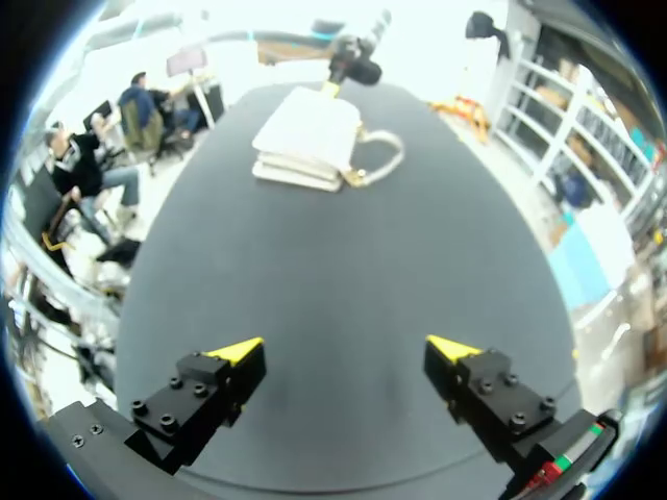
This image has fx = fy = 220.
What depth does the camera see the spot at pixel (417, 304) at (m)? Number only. 0.231
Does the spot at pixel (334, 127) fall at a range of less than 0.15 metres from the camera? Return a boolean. False
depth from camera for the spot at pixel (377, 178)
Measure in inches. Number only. 13.4
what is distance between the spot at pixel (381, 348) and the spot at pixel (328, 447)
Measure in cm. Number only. 11.3
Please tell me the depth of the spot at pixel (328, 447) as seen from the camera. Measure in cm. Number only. 14.8
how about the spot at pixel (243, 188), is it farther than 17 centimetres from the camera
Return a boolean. True
